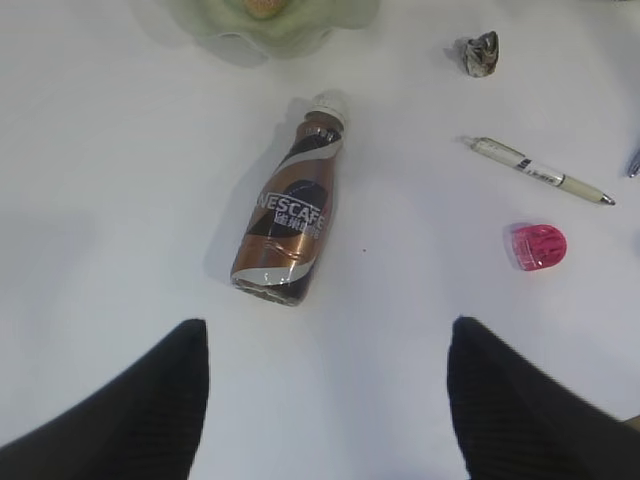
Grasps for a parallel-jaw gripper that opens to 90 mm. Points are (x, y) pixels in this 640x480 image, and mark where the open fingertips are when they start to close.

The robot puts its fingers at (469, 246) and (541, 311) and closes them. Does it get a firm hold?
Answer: No

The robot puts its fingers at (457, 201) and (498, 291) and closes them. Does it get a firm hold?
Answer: No

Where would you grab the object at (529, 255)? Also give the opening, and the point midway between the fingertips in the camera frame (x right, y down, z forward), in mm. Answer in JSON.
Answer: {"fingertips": [[526, 214], [546, 280]], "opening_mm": 59, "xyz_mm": [186, 21, 428]}

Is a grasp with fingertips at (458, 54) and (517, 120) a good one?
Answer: No

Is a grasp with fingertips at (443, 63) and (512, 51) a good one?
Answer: Yes

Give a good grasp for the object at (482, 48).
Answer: [[455, 37], [501, 77]]

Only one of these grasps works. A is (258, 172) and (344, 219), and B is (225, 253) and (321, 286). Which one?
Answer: A

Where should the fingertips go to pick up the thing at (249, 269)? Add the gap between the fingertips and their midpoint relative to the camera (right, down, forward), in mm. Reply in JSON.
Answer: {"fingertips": [[253, 178], [344, 209]], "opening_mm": 75, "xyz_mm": [-17, -23, 382]}

